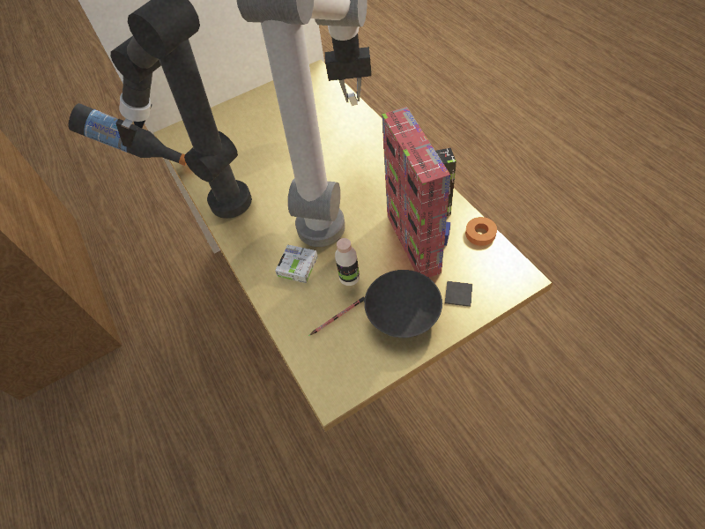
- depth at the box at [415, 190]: 0.96 m
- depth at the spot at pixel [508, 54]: 2.60 m
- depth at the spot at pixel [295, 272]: 1.17 m
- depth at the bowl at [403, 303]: 1.12 m
